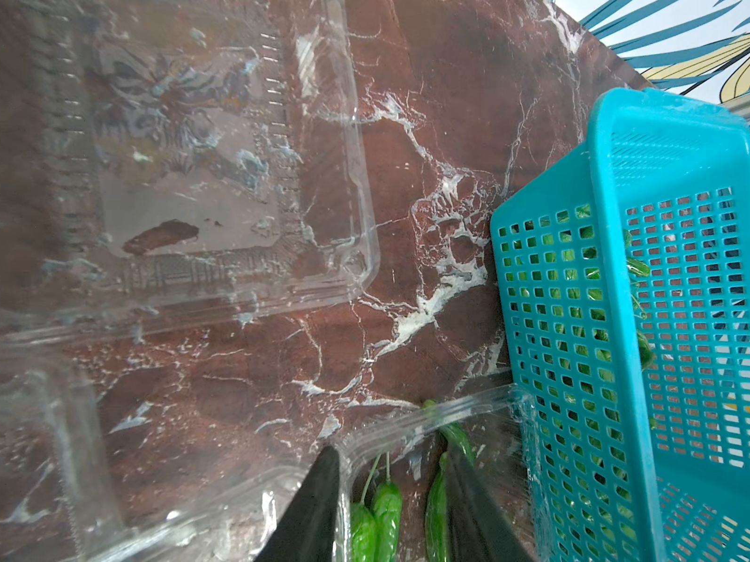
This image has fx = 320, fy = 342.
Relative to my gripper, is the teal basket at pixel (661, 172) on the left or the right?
right

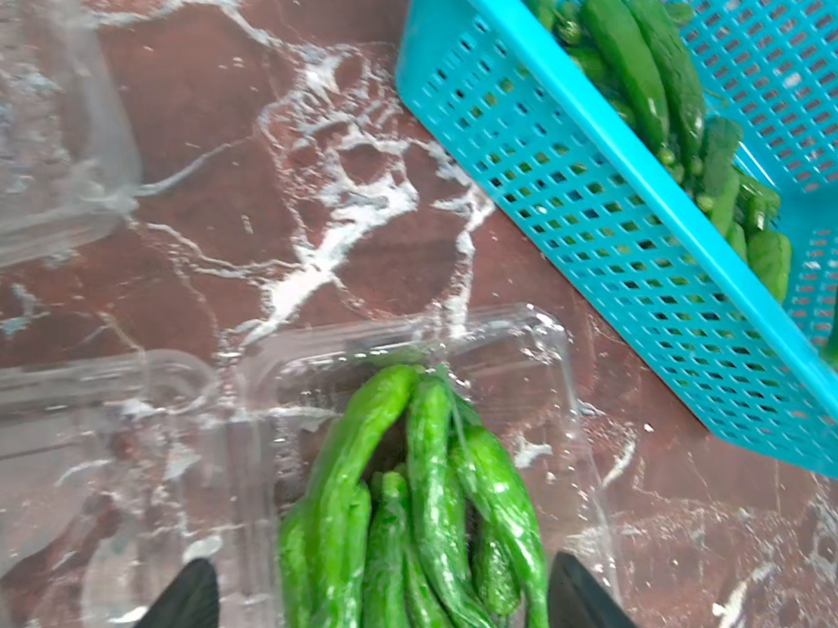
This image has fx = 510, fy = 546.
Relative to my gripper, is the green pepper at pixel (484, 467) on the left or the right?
right

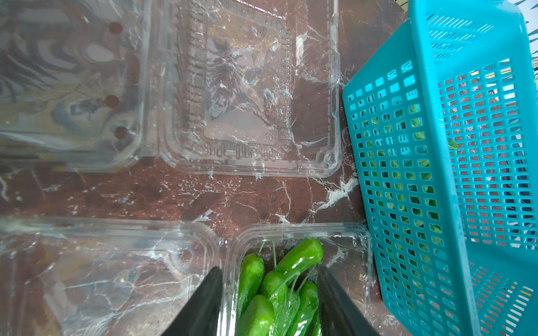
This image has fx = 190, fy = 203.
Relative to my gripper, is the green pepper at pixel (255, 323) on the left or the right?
left

